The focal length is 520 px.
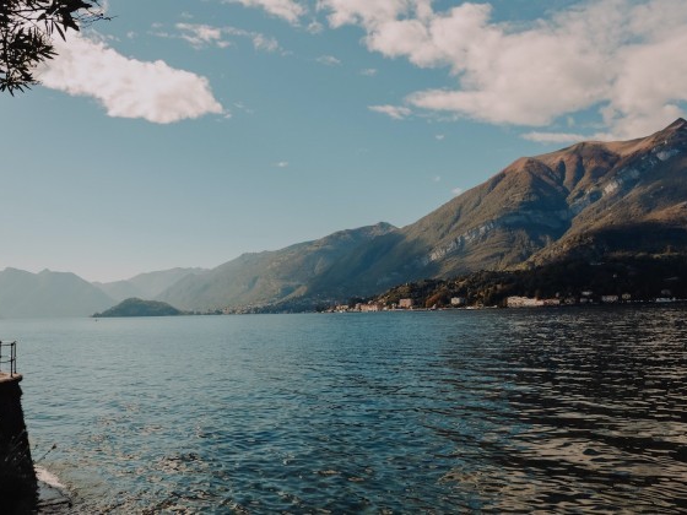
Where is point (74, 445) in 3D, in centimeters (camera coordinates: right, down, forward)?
(-1588, 1111, 2944)

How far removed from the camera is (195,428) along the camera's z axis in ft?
107

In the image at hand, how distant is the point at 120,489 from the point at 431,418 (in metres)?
18.6

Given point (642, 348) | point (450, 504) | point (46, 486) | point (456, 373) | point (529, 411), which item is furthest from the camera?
point (642, 348)

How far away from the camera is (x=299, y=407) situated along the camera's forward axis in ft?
125

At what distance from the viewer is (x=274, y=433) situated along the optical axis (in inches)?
1190

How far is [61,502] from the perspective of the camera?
20.4m

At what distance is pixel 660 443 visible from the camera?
25664mm

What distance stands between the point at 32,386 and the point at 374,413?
42.0m

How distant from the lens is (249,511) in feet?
61.4

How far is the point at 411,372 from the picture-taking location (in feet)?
183

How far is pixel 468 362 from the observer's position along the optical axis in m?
62.3

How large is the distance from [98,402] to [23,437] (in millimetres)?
20657

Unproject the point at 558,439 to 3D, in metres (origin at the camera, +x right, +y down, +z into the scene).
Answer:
(10.82, 9.21, 26.83)

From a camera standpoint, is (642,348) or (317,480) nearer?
(317,480)

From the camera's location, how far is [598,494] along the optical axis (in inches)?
760

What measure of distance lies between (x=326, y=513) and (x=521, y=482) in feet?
26.2

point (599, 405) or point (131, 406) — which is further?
point (131, 406)

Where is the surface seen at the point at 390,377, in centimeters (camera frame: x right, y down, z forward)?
(471, 1214, 5273)

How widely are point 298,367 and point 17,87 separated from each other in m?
53.1

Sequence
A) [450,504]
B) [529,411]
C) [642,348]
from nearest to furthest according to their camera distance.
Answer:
[450,504], [529,411], [642,348]

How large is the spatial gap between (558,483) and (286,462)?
1169cm

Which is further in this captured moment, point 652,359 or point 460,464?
point 652,359
